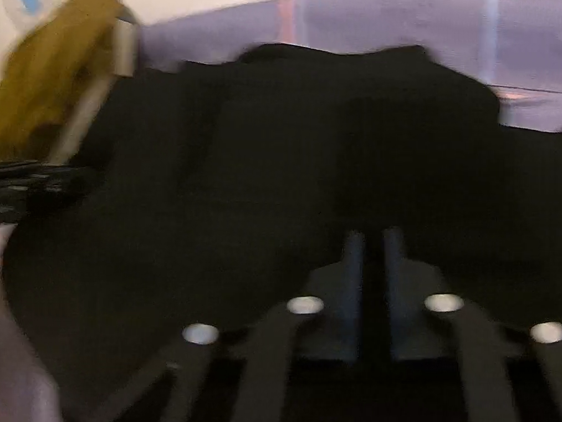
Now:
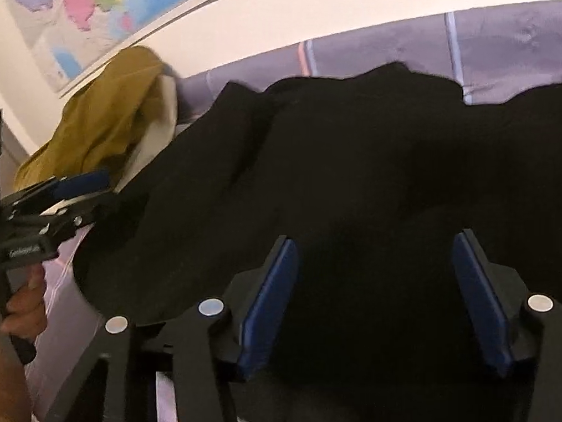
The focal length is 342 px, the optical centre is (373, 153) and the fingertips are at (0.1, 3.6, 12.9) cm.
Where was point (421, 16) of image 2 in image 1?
out of view
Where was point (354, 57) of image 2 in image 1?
[358, 27]
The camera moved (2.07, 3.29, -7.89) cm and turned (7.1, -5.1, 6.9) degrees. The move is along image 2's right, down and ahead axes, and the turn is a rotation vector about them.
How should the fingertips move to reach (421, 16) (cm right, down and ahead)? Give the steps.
In image 1: out of view, so can't triangulate
Depth ≈ 32.3 cm
Right of the camera ≈ 4.8 cm
Down from the camera ≈ -13.8 cm
Offset = (right, down, depth) - fingertips = (4.8, -13.8, 32.3) - (0.1, 3.6, 12.9) = (4.7, -17.4, 19.4) cm
Between the fingers? no
